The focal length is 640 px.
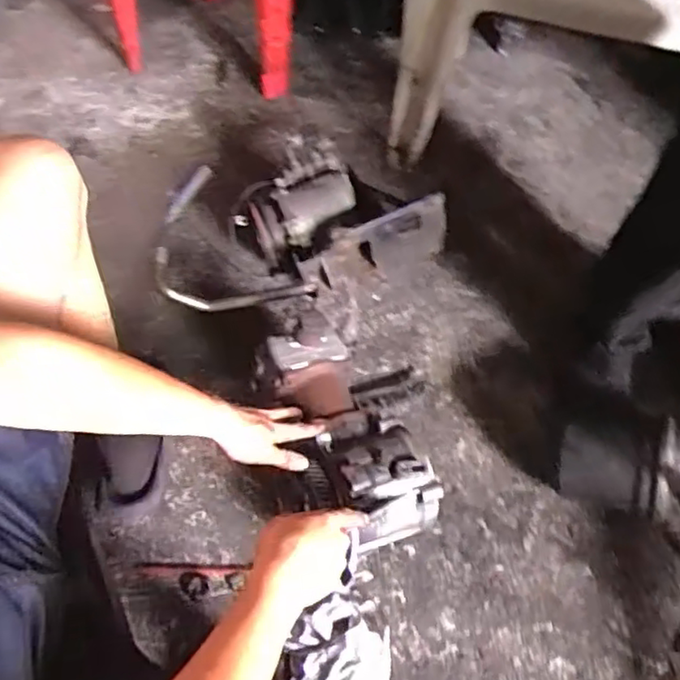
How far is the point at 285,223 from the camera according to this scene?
1149 millimetres

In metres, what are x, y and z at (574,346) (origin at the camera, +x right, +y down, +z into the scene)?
(0.385, 0.011, 1.058)

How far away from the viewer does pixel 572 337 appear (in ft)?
3.52

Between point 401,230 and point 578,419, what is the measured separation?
428mm

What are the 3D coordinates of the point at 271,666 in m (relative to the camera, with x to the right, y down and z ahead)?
(-0.052, 0.246, 0.485)

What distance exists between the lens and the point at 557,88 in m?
1.78

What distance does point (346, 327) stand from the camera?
45.74 inches

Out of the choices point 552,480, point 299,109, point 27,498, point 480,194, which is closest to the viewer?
point 27,498

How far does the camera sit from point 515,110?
5.664 ft

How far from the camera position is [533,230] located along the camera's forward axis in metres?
1.39

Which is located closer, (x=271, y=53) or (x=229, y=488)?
(x=229, y=488)

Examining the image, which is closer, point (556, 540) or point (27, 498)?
point (27, 498)

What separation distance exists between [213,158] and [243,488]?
79.9cm

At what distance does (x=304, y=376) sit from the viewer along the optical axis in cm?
92.2

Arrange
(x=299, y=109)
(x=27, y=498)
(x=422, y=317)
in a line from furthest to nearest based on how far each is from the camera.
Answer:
(x=299, y=109)
(x=422, y=317)
(x=27, y=498)

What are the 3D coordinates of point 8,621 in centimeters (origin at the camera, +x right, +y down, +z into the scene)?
(-23.8, 20.2, 46.2)

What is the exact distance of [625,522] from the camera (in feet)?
3.25

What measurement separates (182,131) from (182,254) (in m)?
0.43

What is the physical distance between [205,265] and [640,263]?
75.6 centimetres

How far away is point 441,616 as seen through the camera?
2.897 feet

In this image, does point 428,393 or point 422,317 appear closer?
point 428,393

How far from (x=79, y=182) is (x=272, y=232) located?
0.52 metres

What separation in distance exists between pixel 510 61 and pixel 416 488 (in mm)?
1431
